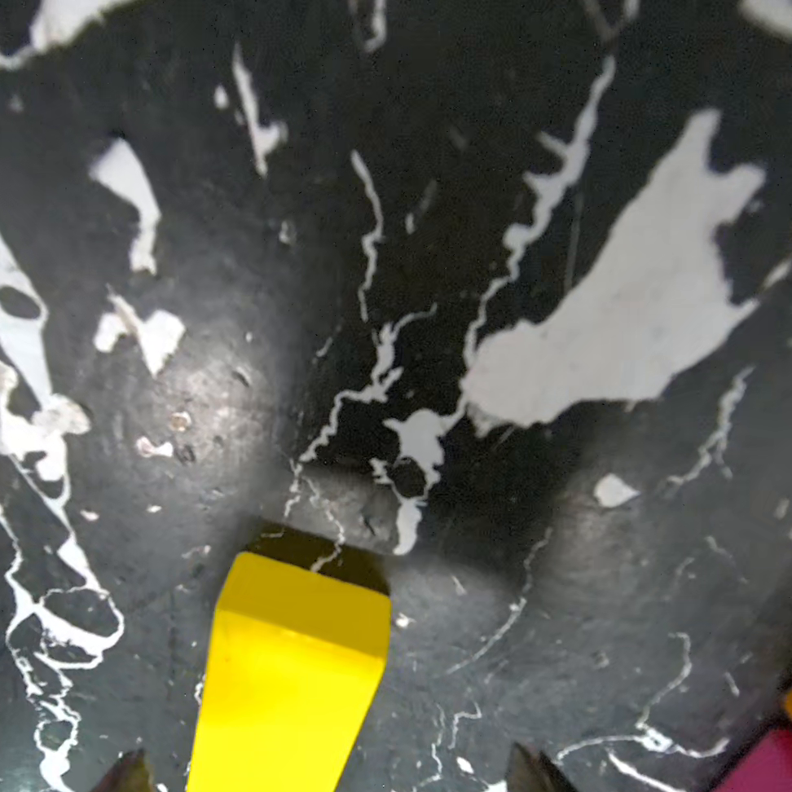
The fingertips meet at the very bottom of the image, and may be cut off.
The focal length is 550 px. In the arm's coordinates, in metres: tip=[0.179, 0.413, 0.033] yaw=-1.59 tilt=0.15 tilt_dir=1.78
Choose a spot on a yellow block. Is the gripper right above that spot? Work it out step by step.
Yellow block: pixel (290, 697)
Where the gripper would land: (345, 739)
Gap right in the image: about -0.009 m
Gap up in the image: about 0.009 m
Image right, in the arm's axes = (cos(yaw), sin(yaw)) = (cos(-1.59), sin(-1.59)) = (-0.019, -1.000)
Image up, in the arm's axes = (-sin(yaw), cos(yaw)) = (1.000, -0.019)
Move = gap right * image right + gap up * image up = -0.009 * (-0.019, -1.000) + 0.009 * (1.000, -0.019) = (0.009, 0.009) m
Goal = tip + move = (0.179, 0.413) + (0.009, 0.009) = (0.188, 0.422) m
Length of the move = sqrt(0.009^2 + 0.009^2) = 0.013 m
Lined up (within 0.02 m)? 0.013 < 0.02, so yes
